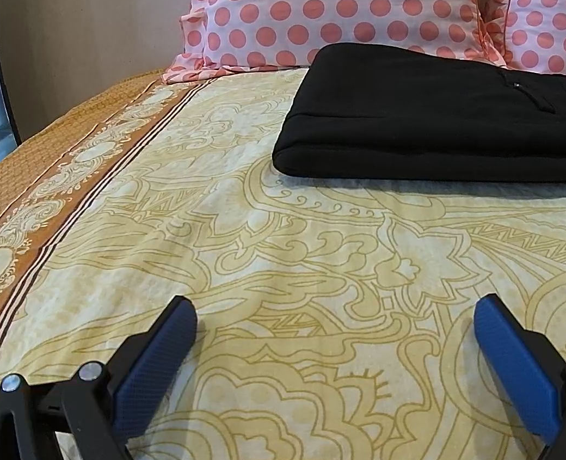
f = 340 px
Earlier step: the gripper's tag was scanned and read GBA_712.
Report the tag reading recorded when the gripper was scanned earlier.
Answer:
GBA_712
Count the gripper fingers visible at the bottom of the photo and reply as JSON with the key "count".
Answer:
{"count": 2}
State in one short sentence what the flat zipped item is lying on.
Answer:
The flat zipped item is lying on the patterned bedsheet.
Please determine how far apart the spot at (453, 120) and the yellow patterned bedsheet at (338, 265) are. I need it in millimetres.
Answer:
Approximately 114 mm
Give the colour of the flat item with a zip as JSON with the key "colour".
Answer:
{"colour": "black"}
